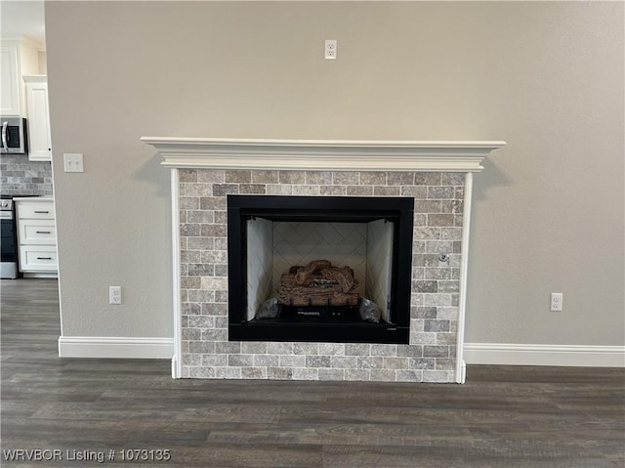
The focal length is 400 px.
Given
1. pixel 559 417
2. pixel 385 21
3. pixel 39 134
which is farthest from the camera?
pixel 39 134

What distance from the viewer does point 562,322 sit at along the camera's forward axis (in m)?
2.45

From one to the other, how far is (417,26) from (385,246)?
1.26 meters

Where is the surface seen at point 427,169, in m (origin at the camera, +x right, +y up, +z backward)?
(0.60, 0.34, -2.09)

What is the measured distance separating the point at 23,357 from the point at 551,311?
10.7ft

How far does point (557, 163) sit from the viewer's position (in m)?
2.33

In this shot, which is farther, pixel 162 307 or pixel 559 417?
pixel 162 307

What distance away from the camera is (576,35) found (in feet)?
7.40

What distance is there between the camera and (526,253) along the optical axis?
7.86 ft

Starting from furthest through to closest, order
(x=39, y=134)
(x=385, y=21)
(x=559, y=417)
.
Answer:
(x=39, y=134) → (x=385, y=21) → (x=559, y=417)

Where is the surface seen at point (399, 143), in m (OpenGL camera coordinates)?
(0.43, 0.45, -1.99)

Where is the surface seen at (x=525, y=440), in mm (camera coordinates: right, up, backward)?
(917, -886, -1719)

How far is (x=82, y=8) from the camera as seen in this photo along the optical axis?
2270mm

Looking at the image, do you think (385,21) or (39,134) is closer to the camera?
(385,21)

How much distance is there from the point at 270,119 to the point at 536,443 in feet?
6.77

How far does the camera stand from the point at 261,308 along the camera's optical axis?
2.35m

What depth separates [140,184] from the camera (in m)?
2.38

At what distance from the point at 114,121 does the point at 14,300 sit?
245 cm

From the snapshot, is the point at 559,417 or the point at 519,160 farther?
the point at 519,160

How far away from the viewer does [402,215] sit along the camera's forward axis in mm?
2141

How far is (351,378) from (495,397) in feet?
2.46

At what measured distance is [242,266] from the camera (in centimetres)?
220

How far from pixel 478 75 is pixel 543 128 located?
1.60 feet
